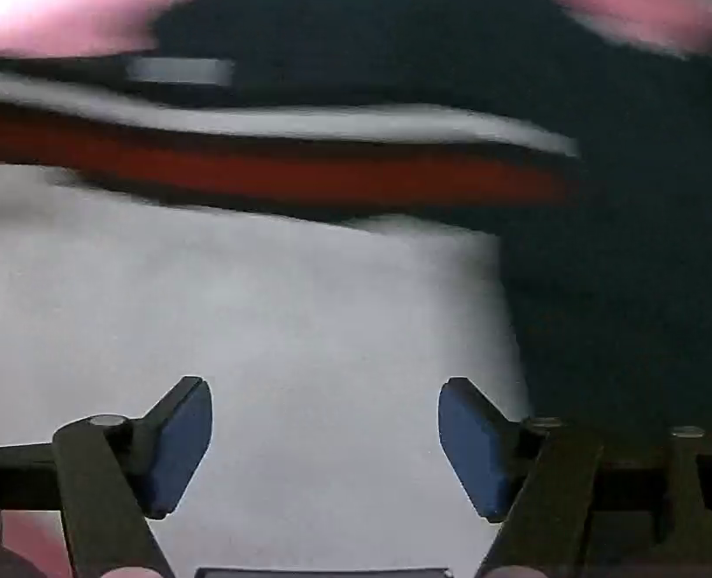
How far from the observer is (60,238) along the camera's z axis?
0.223 metres

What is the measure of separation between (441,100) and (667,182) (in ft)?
0.342

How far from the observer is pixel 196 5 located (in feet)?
0.925

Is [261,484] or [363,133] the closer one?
[261,484]

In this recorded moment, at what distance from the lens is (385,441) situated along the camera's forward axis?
207mm

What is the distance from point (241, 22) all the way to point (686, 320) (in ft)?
0.738

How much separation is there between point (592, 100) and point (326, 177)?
0.416 feet

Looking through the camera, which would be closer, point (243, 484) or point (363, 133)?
point (243, 484)

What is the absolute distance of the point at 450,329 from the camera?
8.84 inches

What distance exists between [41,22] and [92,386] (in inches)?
8.12

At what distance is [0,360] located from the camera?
20.2cm

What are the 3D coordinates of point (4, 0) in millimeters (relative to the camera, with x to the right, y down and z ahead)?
(-194, -156, 299)

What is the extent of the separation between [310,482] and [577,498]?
0.447ft

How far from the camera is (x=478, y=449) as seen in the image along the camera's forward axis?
0.103 metres

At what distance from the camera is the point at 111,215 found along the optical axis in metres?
0.229

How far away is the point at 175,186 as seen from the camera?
0.238m

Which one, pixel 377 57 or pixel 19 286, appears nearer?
pixel 19 286

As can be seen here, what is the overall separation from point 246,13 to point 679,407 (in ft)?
0.799

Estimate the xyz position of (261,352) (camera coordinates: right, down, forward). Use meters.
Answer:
(-0.031, 0.021, 0.215)

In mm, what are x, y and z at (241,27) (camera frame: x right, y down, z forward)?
(-50, -115, 271)

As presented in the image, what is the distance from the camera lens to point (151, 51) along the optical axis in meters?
0.266
